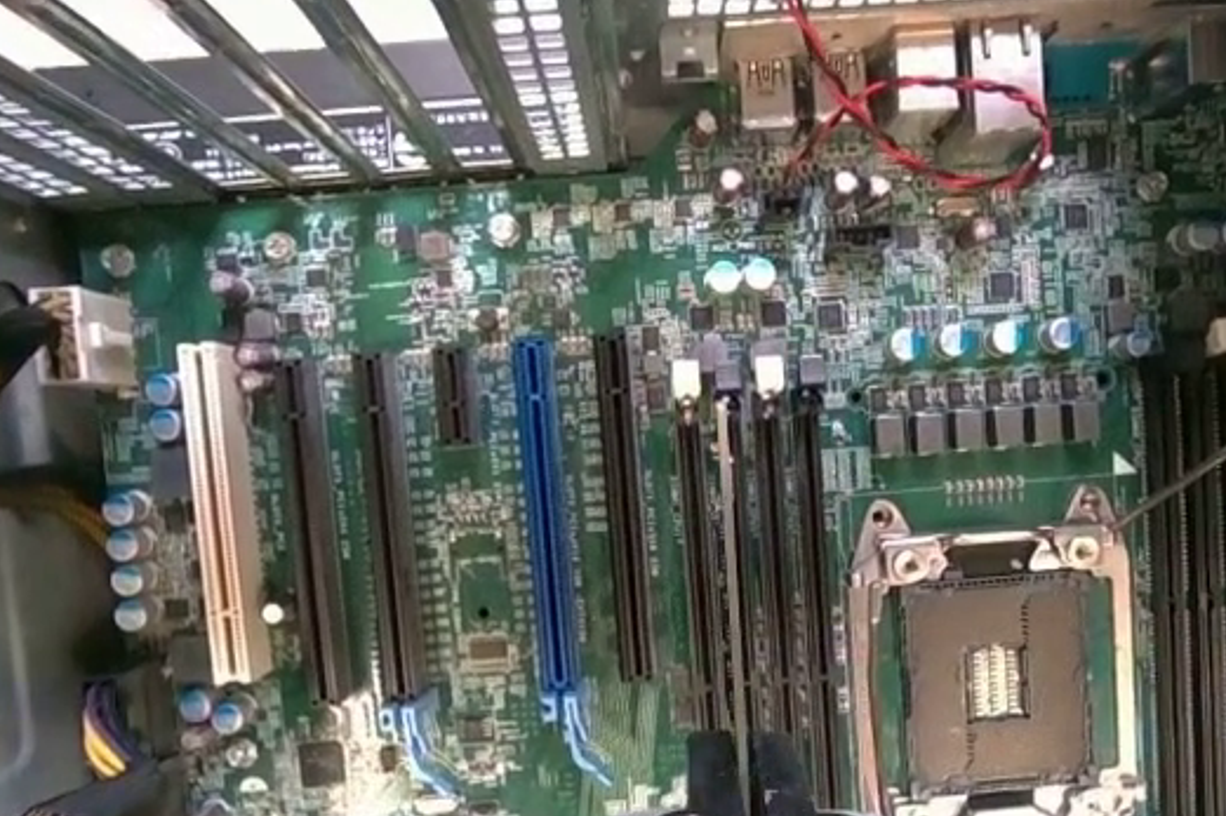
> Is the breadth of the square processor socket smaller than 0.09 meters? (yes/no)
Yes.
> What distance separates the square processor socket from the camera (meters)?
0.248
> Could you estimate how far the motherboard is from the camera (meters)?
0.245
